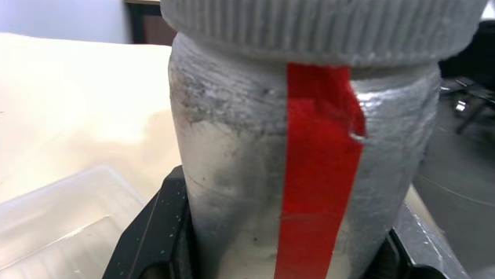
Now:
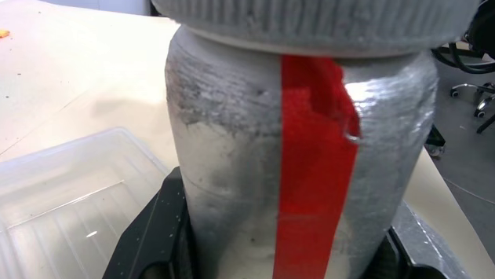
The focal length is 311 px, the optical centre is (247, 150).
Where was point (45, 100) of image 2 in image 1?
[28, 139]
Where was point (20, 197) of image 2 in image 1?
[6, 240]
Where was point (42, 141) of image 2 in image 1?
[27, 181]
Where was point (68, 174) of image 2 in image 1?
[53, 212]
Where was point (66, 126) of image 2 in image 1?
[49, 165]
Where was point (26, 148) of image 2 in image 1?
[10, 190]
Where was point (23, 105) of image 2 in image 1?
[6, 146]
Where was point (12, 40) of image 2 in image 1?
out of view
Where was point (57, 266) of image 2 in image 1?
out of view
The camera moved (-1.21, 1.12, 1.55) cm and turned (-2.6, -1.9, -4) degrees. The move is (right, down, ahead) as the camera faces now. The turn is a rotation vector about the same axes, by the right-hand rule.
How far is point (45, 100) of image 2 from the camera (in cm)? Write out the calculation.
Same point in image 1: (28, 139)
Lens distortion: small
Corrected for the turn = (28, 139) rotated by (2.6, 1.9, 4) degrees = (44, 111)
Disparity in y = 111 - 100 = 11 px
Pixels from centre = 111 - 150 = -39 px
Depth = (focal length × move down - pixels from centre × move ahead) / disparity = (311 × 1.12 - (-39) × 1.55) / 11 = (348.32 - (-60.45)) / 11 = 408.77 / 11 = 37.2 cm
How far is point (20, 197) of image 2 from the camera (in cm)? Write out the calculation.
Same point in image 1: (6, 240)
Lens distortion: too large to triangulate
Depth ≈ 24.1 cm
